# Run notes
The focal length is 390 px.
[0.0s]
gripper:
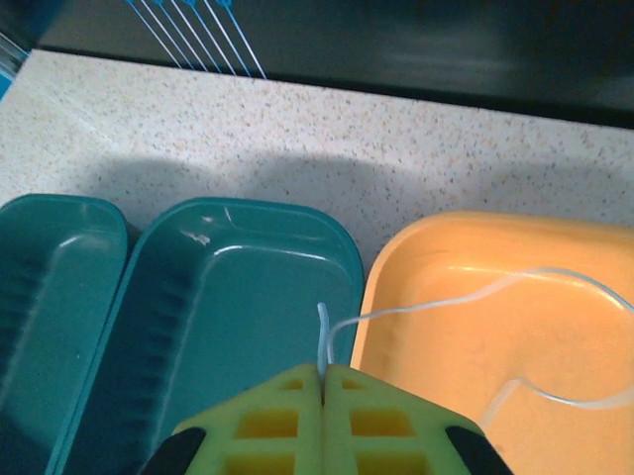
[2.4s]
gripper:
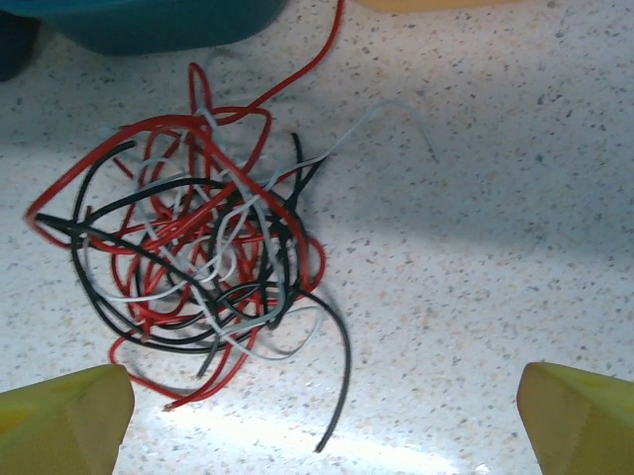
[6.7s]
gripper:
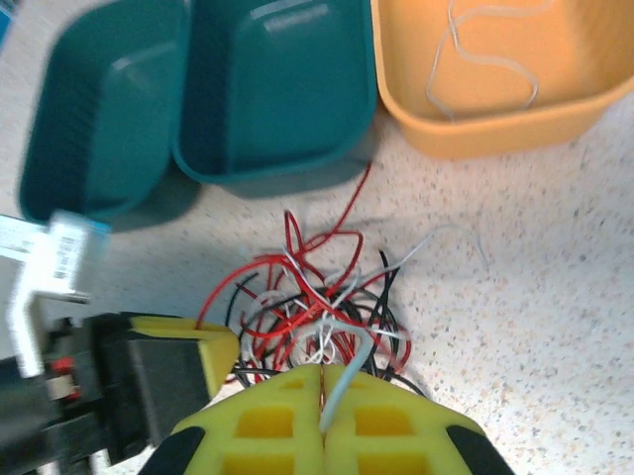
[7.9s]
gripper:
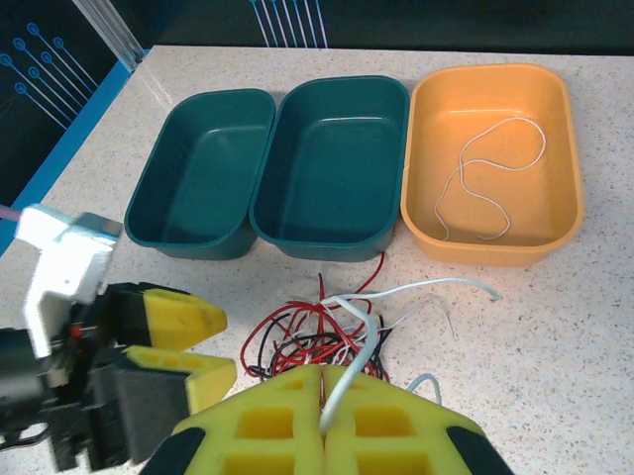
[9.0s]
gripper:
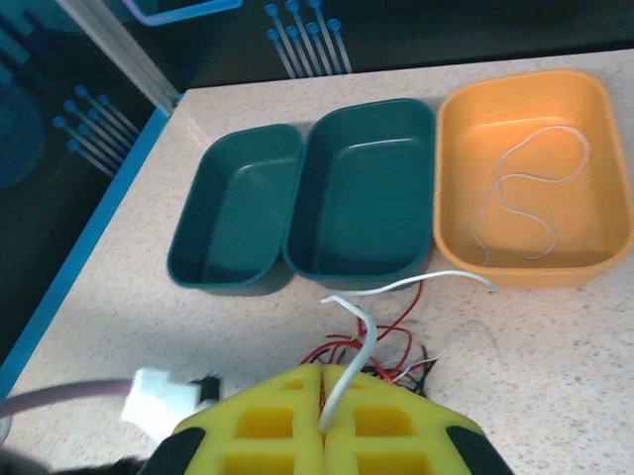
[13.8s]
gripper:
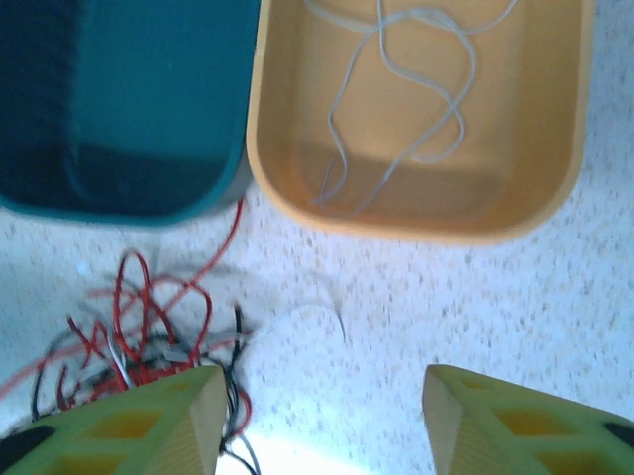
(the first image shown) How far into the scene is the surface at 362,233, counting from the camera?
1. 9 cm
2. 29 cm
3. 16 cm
2. 29 cm
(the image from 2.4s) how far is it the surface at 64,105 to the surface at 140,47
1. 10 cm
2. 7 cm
2. 7 cm
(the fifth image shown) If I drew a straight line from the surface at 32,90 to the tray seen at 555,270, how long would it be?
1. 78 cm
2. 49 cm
1. 78 cm
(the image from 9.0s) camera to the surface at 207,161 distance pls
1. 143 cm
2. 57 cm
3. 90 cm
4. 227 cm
2. 57 cm
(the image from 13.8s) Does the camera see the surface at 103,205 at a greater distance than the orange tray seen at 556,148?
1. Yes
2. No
1. Yes
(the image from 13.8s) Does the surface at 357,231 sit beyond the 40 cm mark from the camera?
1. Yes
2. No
2. No
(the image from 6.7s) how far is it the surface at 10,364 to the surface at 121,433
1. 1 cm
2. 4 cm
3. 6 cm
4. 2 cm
3. 6 cm
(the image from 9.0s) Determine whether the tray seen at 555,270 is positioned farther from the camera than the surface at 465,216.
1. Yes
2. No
2. No
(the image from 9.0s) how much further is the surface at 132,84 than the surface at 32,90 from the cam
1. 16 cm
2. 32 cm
1. 16 cm
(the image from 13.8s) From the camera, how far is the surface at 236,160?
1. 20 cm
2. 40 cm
1. 20 cm
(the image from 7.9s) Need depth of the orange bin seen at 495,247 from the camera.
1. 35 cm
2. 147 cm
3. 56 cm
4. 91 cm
1. 35 cm
